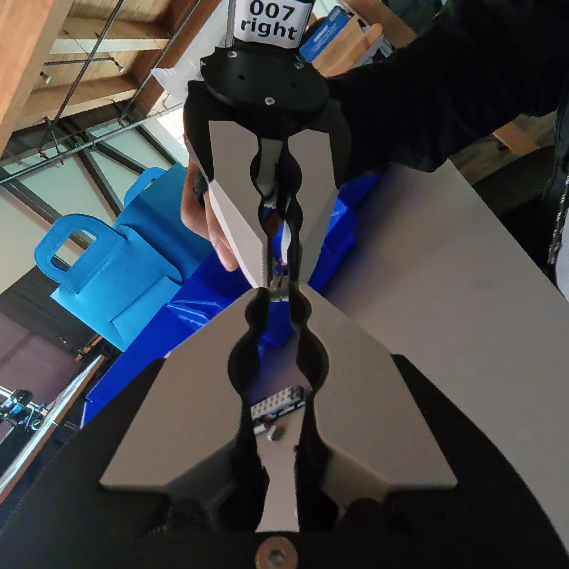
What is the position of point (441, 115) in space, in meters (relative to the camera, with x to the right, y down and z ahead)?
(0.130, -0.137, 0.315)

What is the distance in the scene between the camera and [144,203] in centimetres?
62.0

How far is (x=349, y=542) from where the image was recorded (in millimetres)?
48

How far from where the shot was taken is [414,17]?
6.400 ft

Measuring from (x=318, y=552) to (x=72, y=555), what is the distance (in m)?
0.038

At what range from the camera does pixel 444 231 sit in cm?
37.3

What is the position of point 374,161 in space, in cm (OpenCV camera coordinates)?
(7.8, -10.4, 32.6)

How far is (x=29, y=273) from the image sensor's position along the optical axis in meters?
4.196

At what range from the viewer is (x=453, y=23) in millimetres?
308

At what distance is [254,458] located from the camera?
0.296 m

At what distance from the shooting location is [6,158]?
484.5 cm

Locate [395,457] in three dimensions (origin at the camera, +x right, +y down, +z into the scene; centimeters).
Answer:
(2.2, 3.5, 6.5)

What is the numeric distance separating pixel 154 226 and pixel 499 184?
1.703 ft

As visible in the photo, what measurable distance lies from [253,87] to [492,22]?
216 millimetres

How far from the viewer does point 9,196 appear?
477.2 cm

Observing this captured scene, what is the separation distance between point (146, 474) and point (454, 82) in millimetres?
355
